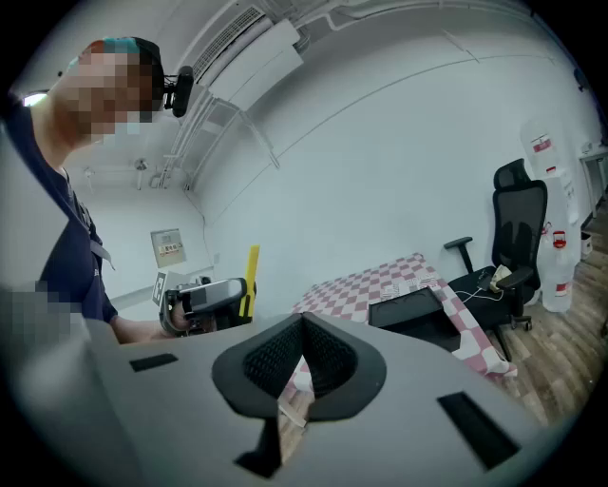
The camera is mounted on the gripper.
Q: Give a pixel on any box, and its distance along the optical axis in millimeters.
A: (408,309), 390 millimetres
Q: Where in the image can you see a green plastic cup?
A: I can't tell, because I don't see any green plastic cup.
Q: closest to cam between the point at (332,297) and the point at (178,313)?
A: When the point at (332,297) and the point at (178,313) are compared by distance to the camera, the closer is the point at (178,313).
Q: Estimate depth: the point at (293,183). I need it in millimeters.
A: In this image, the depth of the point at (293,183) is roughly 1331 millimetres.
